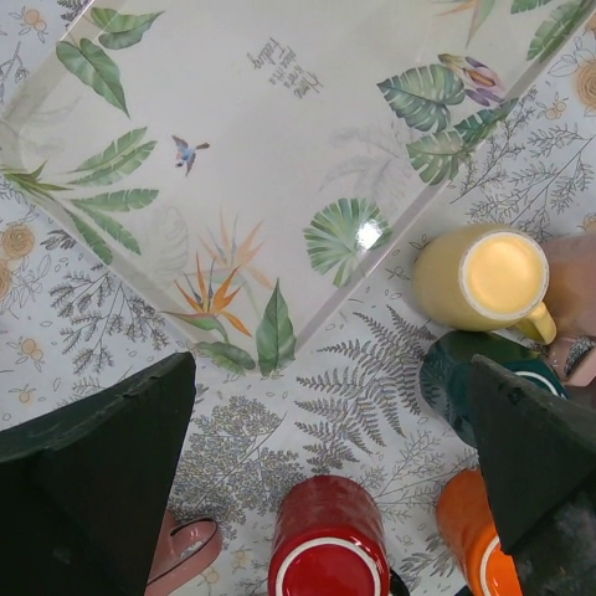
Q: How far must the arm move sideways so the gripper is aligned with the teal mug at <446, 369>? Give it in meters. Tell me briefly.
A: Something like 0.080 m to the right.
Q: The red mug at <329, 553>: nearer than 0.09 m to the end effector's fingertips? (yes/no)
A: no
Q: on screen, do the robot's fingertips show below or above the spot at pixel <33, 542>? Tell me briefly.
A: The robot's fingertips appear above the spot at pixel <33, 542> in the photo.
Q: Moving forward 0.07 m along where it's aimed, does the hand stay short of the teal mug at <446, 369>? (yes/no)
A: yes
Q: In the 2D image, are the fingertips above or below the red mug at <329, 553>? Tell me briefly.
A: The fingertips appear above the red mug at <329, 553> in the 2D image.
